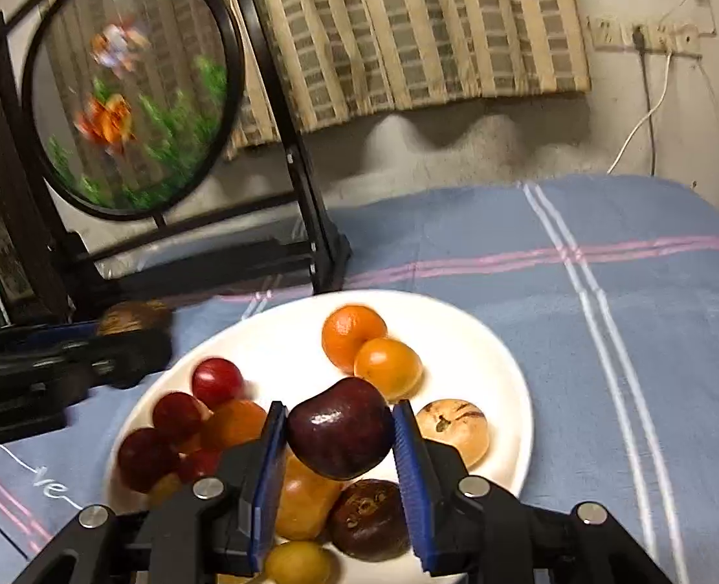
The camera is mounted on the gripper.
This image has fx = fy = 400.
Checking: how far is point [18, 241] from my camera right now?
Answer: ~43.4 in
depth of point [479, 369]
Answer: ~8.5 in
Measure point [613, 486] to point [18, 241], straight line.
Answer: ~68.7 in
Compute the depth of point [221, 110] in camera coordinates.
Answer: ~12.7 in
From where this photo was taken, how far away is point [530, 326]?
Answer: ~10.0 in
